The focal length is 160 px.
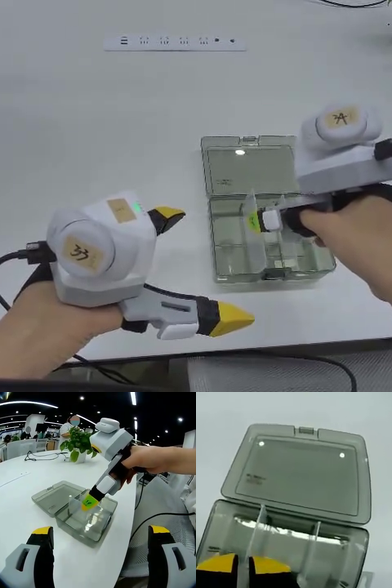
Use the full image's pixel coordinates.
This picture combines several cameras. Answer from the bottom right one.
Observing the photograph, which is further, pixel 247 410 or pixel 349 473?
pixel 247 410

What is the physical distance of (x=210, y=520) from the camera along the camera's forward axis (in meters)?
0.14

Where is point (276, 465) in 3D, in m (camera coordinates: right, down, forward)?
(-0.021, -0.030, 0.187)

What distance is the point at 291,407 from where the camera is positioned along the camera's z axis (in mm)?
257

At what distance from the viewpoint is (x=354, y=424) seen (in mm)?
238

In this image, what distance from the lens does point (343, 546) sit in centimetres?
17.0

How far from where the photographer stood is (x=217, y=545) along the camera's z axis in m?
0.16

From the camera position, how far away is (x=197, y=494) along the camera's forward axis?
0.20 m

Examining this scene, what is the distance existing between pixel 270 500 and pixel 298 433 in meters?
0.10

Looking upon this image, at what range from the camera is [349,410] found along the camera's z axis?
0.25 m

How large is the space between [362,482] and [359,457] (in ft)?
0.12

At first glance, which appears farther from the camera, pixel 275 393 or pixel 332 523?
pixel 275 393

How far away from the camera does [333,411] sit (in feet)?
0.82

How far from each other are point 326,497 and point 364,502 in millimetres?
43

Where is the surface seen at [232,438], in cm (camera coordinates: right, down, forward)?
(-10.0, -8.8, 23.9)

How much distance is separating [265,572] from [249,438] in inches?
6.76

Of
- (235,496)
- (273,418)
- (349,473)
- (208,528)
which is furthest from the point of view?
(273,418)

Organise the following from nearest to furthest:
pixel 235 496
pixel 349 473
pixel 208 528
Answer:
1. pixel 208 528
2. pixel 235 496
3. pixel 349 473

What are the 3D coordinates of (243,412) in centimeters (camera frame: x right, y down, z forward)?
(-8.8, -14.9, 26.2)

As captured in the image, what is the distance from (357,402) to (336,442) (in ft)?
0.47

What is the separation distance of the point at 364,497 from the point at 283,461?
104 mm

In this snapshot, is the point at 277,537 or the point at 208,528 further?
the point at 277,537

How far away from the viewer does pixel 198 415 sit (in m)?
0.27
